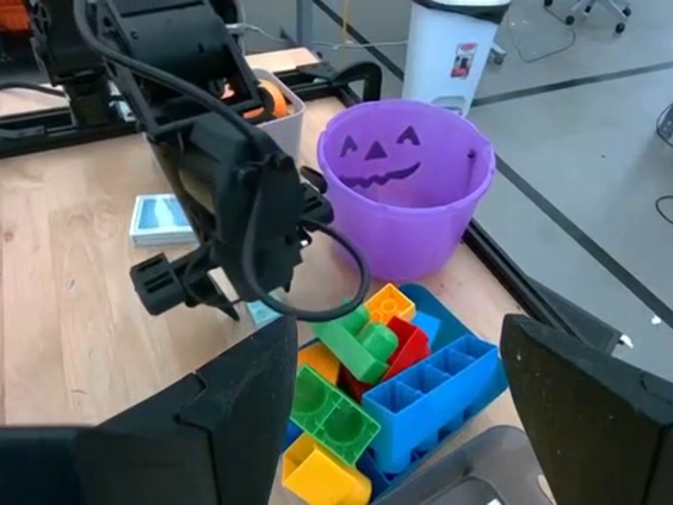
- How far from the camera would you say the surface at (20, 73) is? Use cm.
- 238.4 cm
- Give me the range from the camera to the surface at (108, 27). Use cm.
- 27.7 cm
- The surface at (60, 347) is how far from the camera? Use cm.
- 43.0 cm
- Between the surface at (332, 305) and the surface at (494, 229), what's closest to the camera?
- the surface at (332, 305)
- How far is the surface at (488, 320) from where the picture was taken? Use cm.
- 47.7 cm
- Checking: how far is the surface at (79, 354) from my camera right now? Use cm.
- 42.6 cm
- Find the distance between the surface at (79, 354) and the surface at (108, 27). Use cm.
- 29.2 cm
